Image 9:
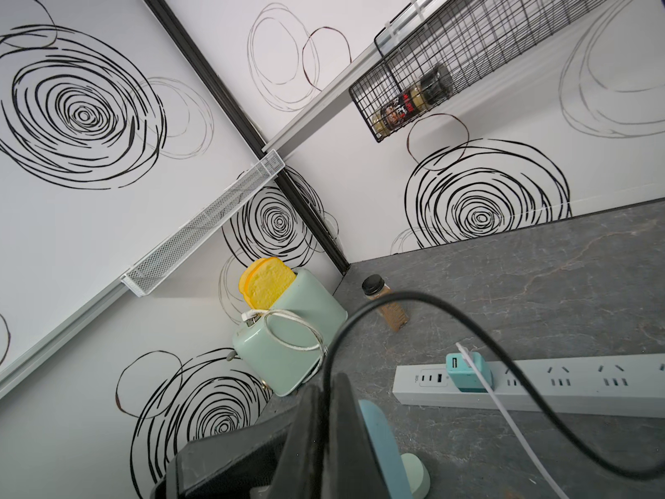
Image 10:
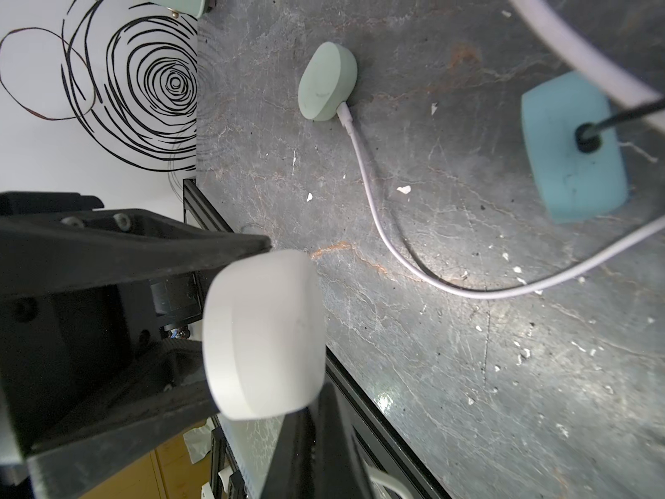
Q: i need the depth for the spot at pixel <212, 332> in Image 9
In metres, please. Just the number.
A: 0.655
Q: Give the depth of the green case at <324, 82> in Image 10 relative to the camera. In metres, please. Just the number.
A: 0.262
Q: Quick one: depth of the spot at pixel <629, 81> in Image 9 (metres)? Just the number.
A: 0.427
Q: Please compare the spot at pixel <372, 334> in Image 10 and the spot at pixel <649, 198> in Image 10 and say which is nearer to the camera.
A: spot at pixel <649, 198> in Image 10
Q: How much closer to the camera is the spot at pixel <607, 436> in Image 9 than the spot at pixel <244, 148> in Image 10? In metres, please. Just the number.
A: 0.122
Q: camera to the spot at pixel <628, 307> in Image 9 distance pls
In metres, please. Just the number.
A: 0.398
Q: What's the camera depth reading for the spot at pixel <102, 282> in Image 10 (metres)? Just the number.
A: 0.087
